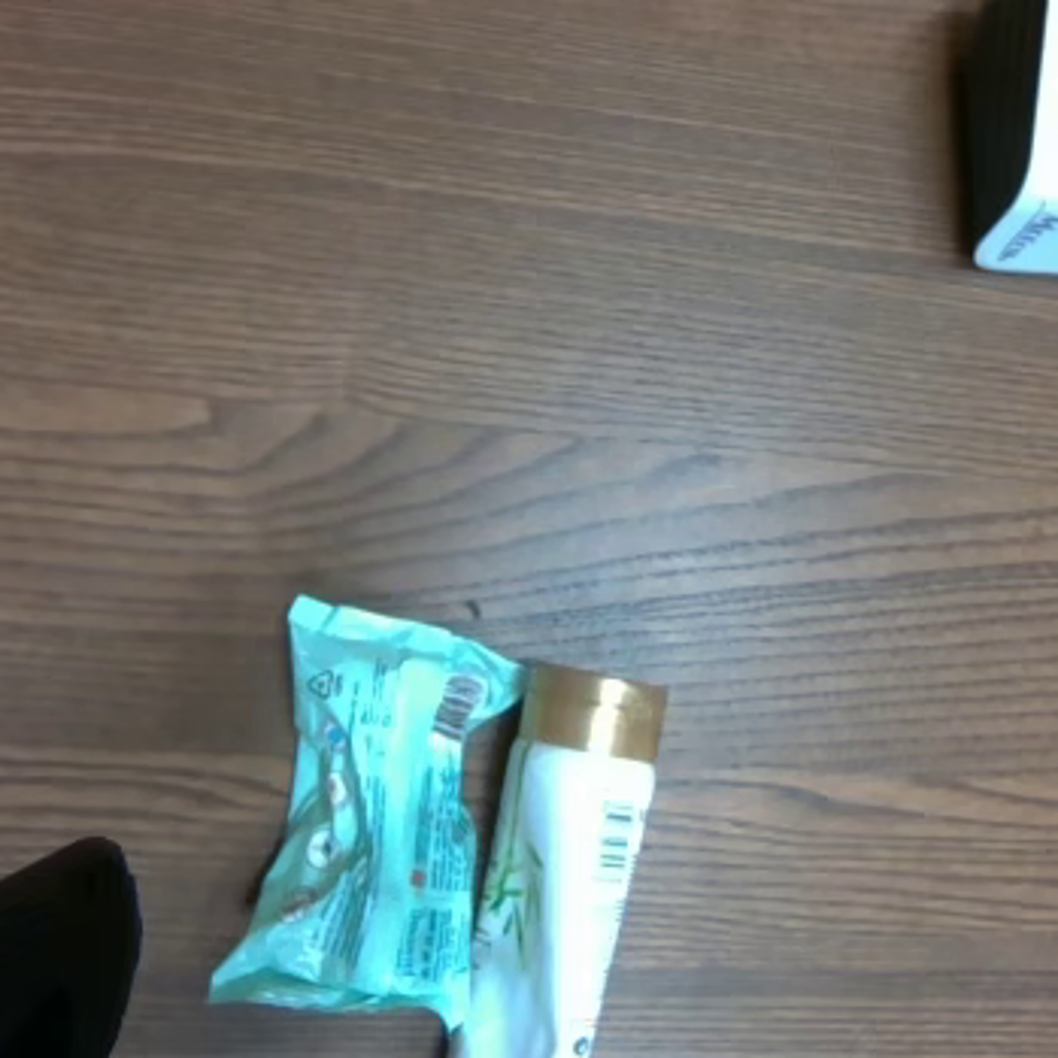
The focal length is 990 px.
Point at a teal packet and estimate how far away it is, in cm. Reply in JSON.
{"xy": [353, 944], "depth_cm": 30.4}
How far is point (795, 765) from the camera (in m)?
0.372
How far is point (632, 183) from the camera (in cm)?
38.7
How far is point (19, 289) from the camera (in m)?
0.337
